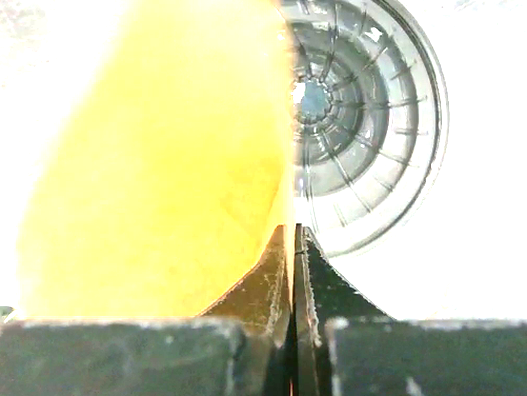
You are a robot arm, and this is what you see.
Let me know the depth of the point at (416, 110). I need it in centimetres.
33.7 cm

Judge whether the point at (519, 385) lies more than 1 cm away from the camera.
yes

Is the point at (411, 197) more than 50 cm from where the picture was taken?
no

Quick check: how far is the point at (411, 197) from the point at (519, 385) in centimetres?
34.9 cm

